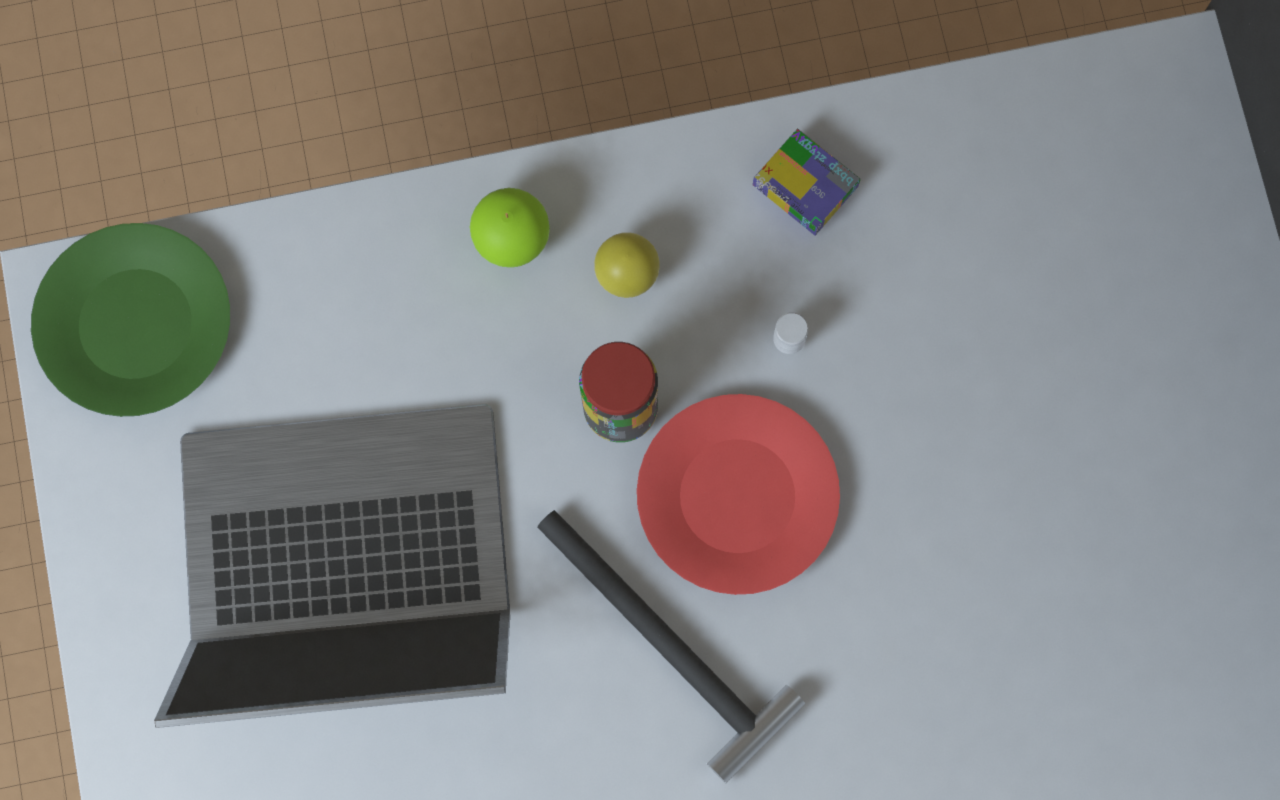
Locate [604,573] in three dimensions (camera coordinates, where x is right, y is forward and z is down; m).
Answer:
(-0.035, 2.094, 0.172)

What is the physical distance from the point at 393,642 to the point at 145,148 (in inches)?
46.10

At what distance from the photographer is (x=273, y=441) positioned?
2139mm

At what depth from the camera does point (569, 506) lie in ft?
7.003

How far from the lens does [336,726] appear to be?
2.090 meters

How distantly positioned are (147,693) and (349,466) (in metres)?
0.300

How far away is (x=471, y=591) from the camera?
2.104 meters

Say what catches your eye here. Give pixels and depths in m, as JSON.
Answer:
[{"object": "jar", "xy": [619, 391], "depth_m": 2.015}, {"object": "box", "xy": [806, 181], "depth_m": 2.176}]

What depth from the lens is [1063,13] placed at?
9.775ft

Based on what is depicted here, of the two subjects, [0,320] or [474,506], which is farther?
[0,320]

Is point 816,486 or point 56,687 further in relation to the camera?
point 56,687

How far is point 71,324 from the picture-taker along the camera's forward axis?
7.124 feet

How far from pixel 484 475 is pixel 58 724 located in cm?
95.9

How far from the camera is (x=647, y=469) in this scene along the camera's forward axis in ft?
6.969

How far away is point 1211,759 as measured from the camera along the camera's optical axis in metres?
2.077

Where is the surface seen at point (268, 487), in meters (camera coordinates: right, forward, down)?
(-0.374, 2.129, 0.088)

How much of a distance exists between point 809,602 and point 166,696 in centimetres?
63.2
